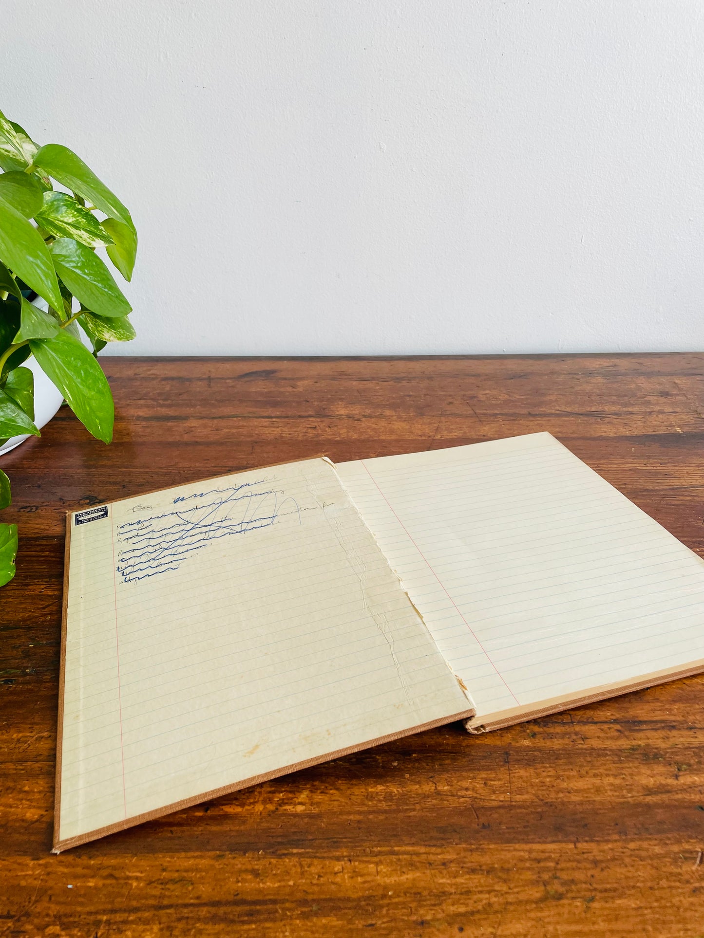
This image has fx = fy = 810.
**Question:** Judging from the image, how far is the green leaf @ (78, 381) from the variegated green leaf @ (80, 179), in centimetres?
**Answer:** 13.4 centimeters

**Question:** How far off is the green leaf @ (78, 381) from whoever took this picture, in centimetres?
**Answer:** 52.0 centimeters

